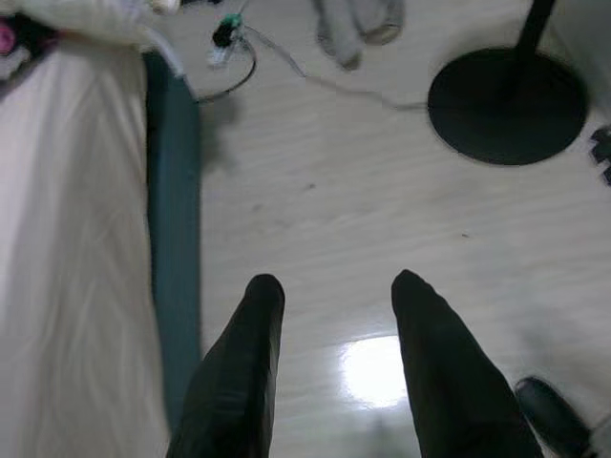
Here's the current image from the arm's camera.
Given 200 cm, is pixel [350, 124] nearer the camera than that? (yes/no) -> Yes
What distance is pixel [304, 86] from the camera at in centimeters? -> 105
Please tell me the depth of pixel [242, 196] as seen from the camera. Use centimeters. -> 94
